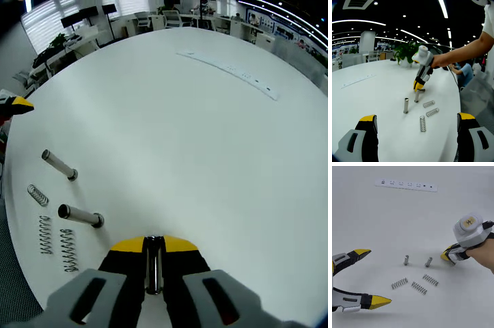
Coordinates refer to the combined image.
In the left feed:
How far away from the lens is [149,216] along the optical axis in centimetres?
13.8

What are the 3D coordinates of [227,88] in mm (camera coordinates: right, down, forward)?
(123, -145, 230)

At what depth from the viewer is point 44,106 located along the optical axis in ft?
0.926

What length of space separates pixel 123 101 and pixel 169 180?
0.164 metres

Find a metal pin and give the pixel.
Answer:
(153, 262)

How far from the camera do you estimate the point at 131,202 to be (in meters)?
0.146

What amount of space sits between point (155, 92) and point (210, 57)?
242mm

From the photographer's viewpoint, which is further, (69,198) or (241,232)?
(69,198)

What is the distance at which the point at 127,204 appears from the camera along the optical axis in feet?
0.474

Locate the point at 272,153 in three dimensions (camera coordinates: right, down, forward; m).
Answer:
(0.153, -0.016, 0.160)

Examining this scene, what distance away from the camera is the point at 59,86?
1.084ft

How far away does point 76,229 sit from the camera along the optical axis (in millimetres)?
132

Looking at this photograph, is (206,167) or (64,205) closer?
(64,205)

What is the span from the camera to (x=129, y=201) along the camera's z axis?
0.480 ft

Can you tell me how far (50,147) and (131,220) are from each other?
7.95 inches

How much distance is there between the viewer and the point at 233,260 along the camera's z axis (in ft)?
0.356

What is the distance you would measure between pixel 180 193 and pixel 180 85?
20.0cm
